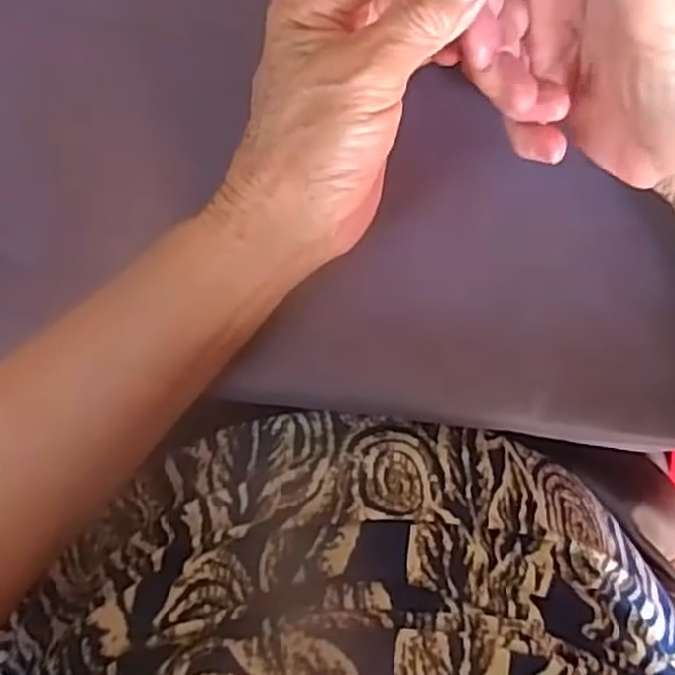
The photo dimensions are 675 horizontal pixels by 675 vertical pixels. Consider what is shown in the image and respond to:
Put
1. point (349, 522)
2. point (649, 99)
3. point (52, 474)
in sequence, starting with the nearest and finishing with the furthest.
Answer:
point (649, 99) → point (52, 474) → point (349, 522)

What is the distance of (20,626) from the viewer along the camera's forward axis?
13.89 inches

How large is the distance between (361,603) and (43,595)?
155 mm

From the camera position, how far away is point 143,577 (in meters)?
0.31

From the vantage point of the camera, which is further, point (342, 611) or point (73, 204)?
point (73, 204)

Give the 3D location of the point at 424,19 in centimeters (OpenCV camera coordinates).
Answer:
(2.8, -10.2, 22.9)

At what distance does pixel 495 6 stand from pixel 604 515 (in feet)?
0.79

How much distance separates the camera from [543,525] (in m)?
0.32

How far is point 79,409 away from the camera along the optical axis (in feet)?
0.87

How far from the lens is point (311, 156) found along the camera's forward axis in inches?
9.37

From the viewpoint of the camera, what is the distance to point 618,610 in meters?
0.32

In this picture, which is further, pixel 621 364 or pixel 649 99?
pixel 621 364

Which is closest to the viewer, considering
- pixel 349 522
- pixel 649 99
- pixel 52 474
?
pixel 649 99

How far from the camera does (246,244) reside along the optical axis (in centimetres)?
25.2

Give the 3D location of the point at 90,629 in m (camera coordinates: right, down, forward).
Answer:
(-0.092, 0.109, 0.299)

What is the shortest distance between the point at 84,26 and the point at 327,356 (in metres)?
0.17

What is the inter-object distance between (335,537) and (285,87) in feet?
0.55

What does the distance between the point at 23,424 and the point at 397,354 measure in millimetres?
144

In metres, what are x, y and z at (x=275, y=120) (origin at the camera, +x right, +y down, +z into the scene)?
(-0.020, -0.071, 0.240)

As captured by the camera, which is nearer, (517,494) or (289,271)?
(289,271)

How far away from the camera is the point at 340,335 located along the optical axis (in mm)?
319

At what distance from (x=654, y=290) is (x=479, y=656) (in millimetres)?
164

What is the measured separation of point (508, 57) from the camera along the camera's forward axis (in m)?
0.25
